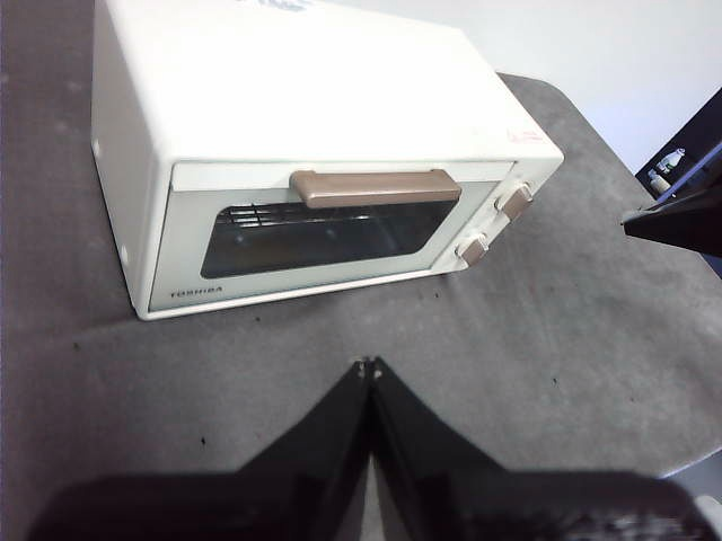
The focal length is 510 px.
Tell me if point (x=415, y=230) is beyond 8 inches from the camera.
yes
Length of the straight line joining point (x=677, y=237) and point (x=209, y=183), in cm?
31.1
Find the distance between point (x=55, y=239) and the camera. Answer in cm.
44.6
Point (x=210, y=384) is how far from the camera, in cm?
42.3
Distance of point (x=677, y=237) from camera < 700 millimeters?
yes
